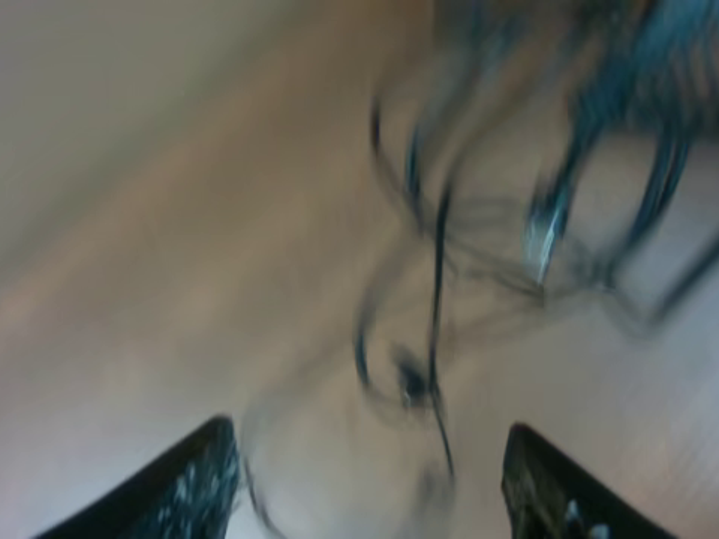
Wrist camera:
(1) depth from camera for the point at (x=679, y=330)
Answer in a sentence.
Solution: Its depth is about 38.9 cm.
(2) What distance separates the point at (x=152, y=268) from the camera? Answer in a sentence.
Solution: Its depth is about 46.1 cm.
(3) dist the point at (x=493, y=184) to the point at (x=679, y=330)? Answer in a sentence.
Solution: I get 19.8 cm.
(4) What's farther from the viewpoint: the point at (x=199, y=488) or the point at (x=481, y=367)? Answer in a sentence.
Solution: The point at (x=481, y=367) is the more distant one.
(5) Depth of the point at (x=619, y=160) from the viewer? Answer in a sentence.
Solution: Its depth is about 43.3 cm.
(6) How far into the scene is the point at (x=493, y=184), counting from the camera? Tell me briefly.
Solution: 44.1 cm, roughly.
